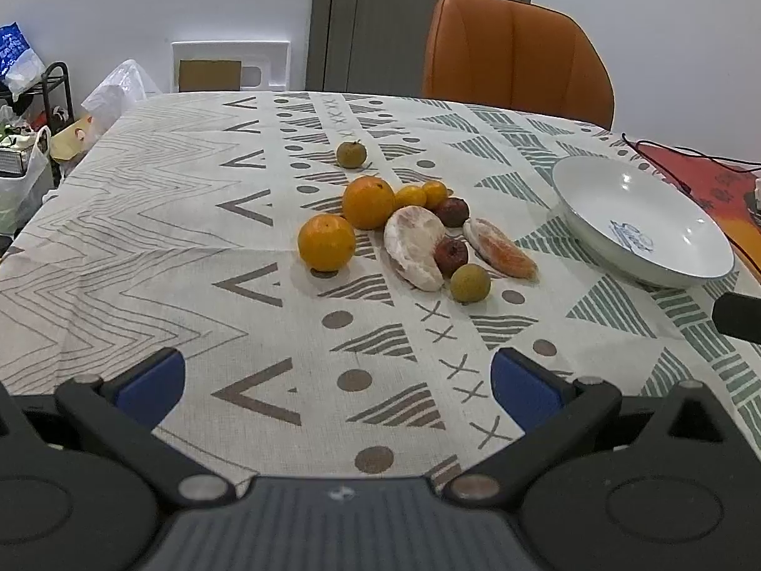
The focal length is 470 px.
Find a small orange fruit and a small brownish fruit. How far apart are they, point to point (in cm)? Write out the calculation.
Small orange fruit: at (326, 239), depth ≈ 29.5 cm
Small brownish fruit: at (451, 251), depth ≈ 31.4 cm
Difference in the image plane ≈ 8.6 cm
Depth difference = 31.4 - 29.5 = 1.9 cm
Distance = sqrt(difference in the image plane^2 + depth difference^2) = sqrt(8.6^2 + 1.9^2) = 8.8 cm
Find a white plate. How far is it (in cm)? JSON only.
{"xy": [638, 222], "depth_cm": 40.5}
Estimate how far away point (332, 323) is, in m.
0.27
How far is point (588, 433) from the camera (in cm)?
7.1
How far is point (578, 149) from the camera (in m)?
0.55
